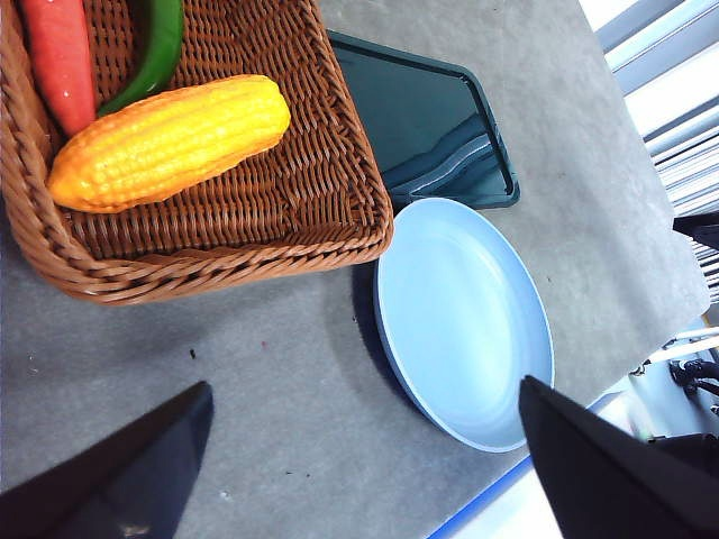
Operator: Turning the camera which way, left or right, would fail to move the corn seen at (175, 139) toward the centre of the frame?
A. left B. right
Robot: B. right
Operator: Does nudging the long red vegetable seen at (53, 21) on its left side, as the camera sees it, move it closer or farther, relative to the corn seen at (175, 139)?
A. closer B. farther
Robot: A. closer
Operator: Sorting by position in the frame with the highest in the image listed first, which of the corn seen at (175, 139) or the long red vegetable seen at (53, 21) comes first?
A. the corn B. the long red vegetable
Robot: B. the long red vegetable
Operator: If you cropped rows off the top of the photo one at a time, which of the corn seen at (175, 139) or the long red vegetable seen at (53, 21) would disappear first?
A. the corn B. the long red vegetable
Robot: B. the long red vegetable
